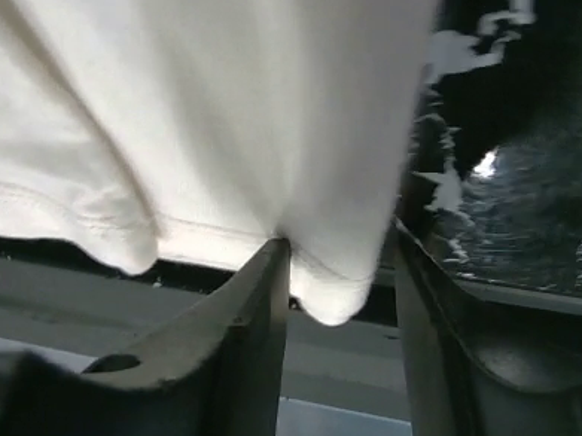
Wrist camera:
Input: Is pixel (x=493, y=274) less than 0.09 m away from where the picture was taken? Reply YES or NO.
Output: NO
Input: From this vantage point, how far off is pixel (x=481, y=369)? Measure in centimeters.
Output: 6.9
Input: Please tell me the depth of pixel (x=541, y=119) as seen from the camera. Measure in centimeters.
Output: 9.6
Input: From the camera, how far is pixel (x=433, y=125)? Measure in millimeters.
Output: 105
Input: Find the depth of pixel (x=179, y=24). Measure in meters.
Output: 0.096
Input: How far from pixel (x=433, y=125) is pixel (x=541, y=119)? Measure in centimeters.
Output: 1.9
